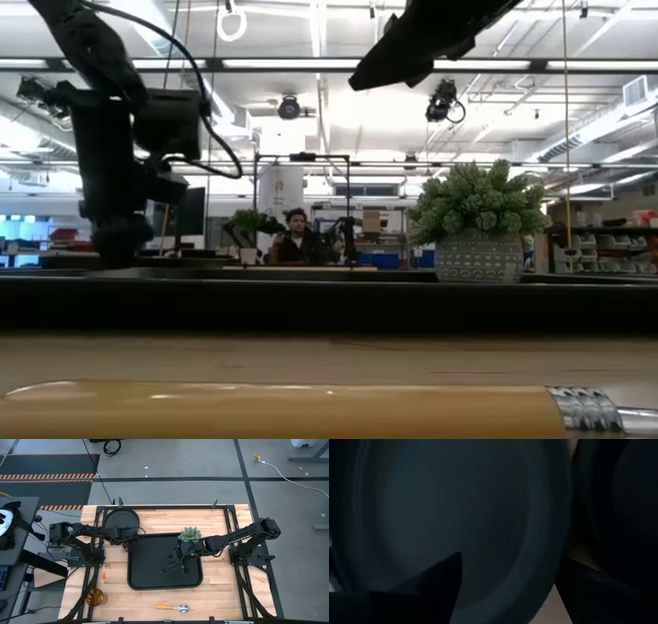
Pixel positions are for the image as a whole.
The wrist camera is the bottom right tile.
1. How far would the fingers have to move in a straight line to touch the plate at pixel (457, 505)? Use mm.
70 millimeters
